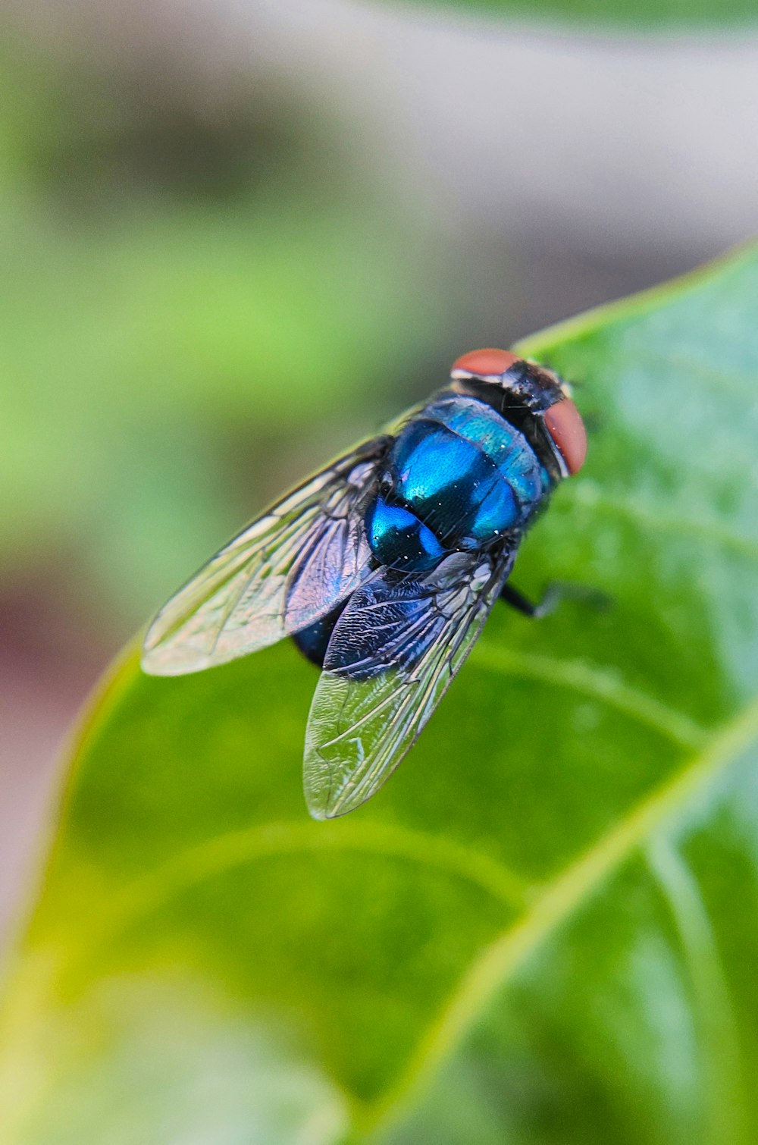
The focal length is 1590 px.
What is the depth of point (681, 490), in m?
0.032
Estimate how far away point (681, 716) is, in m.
0.032
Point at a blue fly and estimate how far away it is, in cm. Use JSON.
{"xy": [386, 566], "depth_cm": 4.0}
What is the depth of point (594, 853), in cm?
3.2
